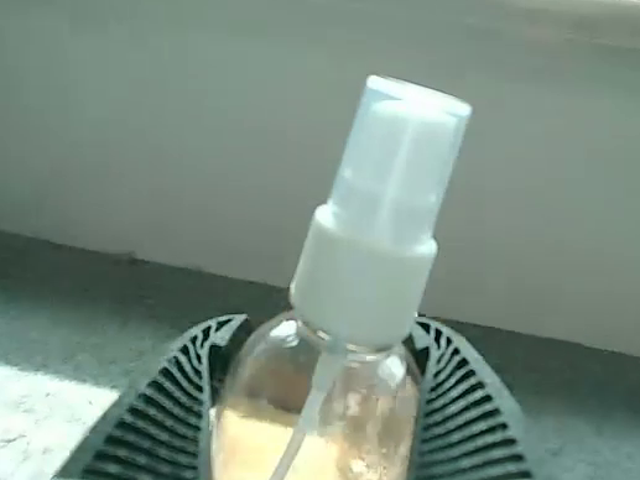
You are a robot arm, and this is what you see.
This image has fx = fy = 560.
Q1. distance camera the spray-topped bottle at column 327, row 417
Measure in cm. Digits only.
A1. 10.0

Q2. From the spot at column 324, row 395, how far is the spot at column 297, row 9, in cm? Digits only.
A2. 36.5

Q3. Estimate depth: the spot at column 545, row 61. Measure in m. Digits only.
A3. 0.389

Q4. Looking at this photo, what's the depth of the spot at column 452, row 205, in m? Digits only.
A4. 0.448

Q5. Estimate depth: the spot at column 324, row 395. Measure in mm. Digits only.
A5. 100

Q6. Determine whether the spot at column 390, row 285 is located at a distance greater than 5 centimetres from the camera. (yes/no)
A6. yes

